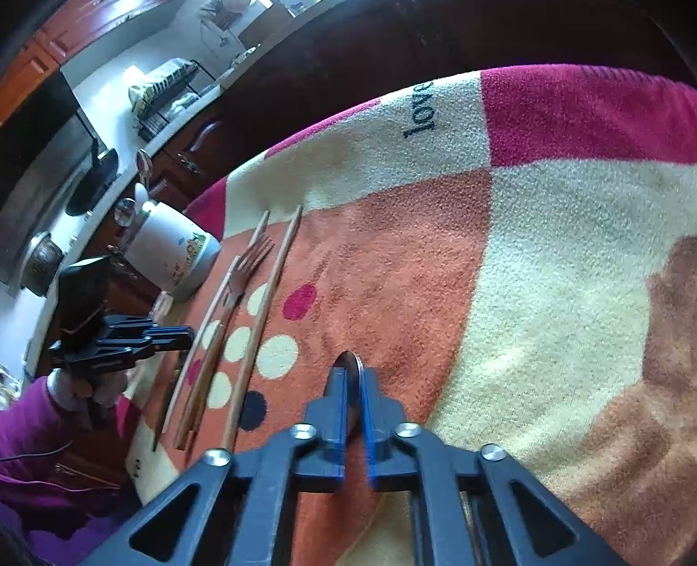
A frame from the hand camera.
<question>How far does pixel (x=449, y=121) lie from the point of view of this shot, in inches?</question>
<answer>Its depth is about 6.3 in.</answer>
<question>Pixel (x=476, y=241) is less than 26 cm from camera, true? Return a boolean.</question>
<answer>True</answer>
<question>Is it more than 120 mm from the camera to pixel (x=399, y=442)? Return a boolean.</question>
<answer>False</answer>
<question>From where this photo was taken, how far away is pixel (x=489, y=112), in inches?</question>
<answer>Estimated at 5.5 in.</answer>
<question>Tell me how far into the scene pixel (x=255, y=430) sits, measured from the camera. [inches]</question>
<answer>That's 5.9 in.</answer>
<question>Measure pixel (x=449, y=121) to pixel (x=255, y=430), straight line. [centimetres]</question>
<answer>approx 24.3 cm</answer>
